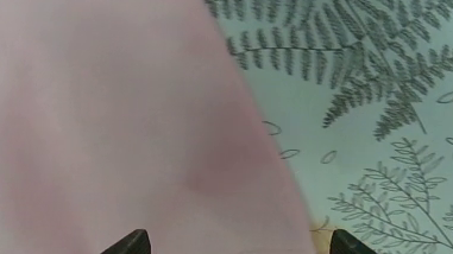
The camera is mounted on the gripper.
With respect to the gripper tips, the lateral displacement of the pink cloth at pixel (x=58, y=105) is 2.7in to the left.
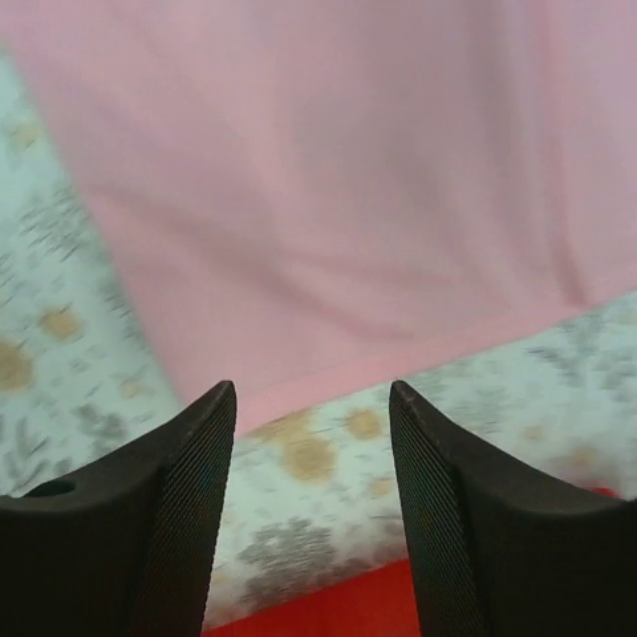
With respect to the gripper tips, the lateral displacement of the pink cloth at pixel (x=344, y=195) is 0.6in to the right.
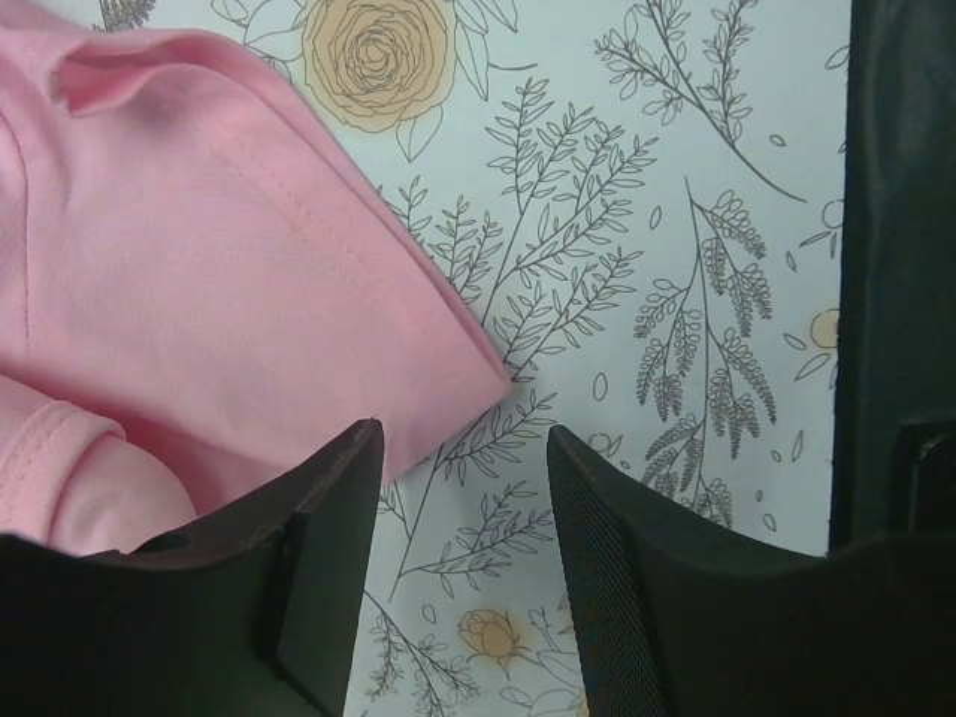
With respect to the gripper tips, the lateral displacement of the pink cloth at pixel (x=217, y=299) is 2.8in to the left.
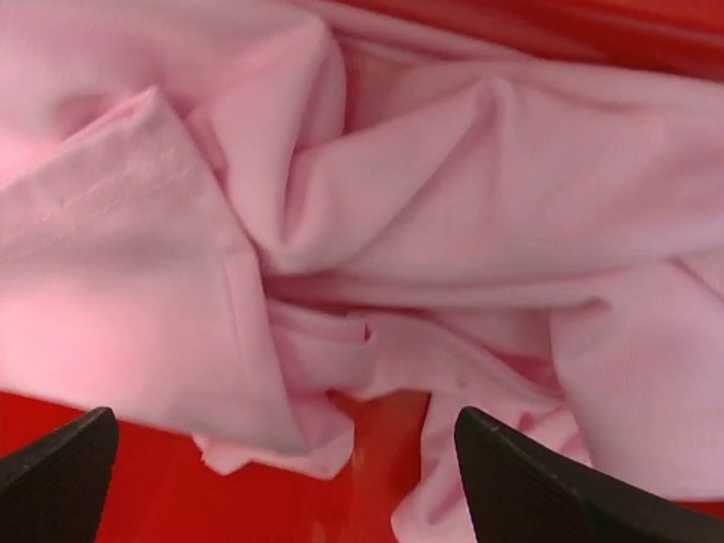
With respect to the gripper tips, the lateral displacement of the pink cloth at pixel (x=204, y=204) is 0.7in to the left.
